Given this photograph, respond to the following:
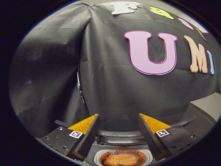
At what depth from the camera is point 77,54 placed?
1.119ft

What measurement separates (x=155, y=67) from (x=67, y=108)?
1.617 feet

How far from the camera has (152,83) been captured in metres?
0.334

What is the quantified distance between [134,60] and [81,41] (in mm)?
312

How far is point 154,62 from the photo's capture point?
311 mm

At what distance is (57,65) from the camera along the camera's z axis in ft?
0.841

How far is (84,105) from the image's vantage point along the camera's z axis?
0.380 m

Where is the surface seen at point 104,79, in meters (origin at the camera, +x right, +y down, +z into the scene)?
(-0.030, -0.022, 0.383)

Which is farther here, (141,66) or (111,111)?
(111,111)

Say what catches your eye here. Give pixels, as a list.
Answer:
- washing machine lid (121, 138)

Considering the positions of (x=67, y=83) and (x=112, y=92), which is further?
(x=112, y=92)

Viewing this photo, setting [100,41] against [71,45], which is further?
[100,41]

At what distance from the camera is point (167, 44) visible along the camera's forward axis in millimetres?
258

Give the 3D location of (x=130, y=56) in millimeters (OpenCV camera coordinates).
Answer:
(95, -156, 345)

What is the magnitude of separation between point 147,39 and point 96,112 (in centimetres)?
53.1

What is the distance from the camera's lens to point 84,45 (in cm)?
33.5

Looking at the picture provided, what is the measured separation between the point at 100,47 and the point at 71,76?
230 mm

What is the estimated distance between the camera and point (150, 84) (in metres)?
0.337
